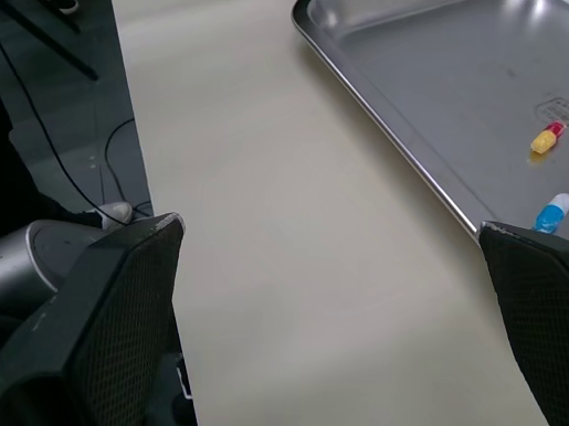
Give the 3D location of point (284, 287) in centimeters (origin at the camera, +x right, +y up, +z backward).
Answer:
(0.0, -2.9, -16.7)

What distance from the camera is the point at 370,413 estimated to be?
0.438ft

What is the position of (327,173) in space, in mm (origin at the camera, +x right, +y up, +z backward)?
(20, 18, -203)

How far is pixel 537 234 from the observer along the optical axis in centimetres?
8.5

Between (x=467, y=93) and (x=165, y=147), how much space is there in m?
0.17

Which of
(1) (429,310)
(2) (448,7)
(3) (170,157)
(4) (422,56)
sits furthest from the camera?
(2) (448,7)

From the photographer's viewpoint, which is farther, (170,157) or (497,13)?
(497,13)

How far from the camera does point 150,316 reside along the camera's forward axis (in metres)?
0.08

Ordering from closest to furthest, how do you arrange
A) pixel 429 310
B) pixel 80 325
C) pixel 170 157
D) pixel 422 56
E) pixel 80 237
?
pixel 80 325, pixel 429 310, pixel 170 157, pixel 422 56, pixel 80 237

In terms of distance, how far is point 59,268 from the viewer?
33.2 centimetres

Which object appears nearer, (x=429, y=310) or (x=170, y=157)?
(x=429, y=310)

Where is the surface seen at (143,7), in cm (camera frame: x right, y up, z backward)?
(-11.6, 16.9, -35.1)

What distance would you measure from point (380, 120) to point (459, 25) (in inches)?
5.44

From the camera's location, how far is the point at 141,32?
322 mm

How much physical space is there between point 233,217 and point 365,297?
6.9 centimetres

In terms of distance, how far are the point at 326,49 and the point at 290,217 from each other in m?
0.10

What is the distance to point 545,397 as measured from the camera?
75mm

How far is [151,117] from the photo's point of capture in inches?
9.84

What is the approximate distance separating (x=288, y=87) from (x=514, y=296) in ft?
0.64

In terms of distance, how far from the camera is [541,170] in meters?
0.19

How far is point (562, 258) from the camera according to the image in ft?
0.23

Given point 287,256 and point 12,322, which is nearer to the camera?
point 287,256
